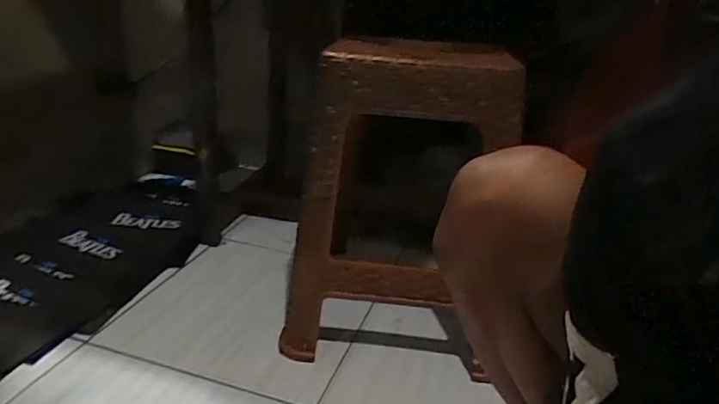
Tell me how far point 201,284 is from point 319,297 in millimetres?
342

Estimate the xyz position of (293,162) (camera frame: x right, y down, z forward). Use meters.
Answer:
(-0.208, -0.124, 1.667)

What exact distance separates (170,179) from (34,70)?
1.475 feet

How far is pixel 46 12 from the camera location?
1280 millimetres

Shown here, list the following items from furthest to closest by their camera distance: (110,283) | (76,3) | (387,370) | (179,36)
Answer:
(179,36) > (76,3) > (110,283) > (387,370)

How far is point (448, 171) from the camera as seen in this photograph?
1.185 m

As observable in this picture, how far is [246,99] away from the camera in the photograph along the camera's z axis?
155.9 cm

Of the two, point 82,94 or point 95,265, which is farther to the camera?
point 82,94

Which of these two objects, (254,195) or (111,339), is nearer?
(111,339)

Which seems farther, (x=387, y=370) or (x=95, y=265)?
(x=95, y=265)

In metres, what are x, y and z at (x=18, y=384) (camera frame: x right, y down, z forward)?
(-0.499, 0.268, 0.770)

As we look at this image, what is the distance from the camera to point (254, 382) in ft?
2.684

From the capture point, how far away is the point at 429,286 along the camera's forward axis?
2.610 feet

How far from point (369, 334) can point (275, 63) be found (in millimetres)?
835

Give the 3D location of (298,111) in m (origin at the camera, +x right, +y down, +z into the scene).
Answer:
(-0.182, -0.268, 1.554)

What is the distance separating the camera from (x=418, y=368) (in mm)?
845

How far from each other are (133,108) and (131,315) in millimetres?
911

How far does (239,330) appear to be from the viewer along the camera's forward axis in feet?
3.087

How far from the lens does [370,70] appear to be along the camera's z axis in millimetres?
704

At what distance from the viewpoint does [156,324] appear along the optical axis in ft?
2.994

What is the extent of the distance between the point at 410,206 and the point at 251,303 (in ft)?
1.383

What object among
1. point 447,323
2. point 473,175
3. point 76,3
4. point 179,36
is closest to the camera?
point 473,175

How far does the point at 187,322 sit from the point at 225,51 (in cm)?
78.5
